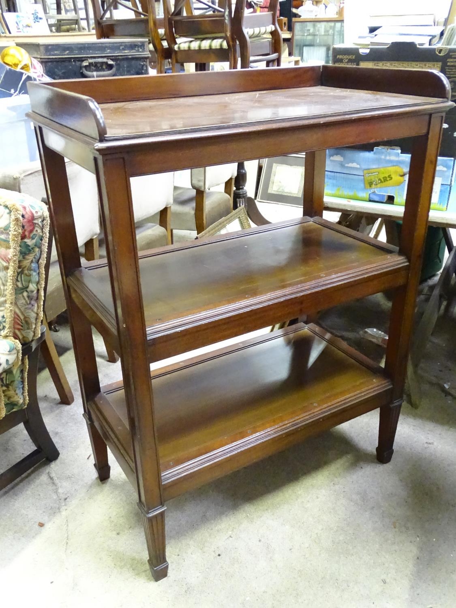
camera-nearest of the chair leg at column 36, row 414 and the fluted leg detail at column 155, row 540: fluted leg detail
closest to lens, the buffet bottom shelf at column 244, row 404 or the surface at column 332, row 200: buffet bottom shelf at column 244, row 404
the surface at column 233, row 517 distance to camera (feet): 6.4
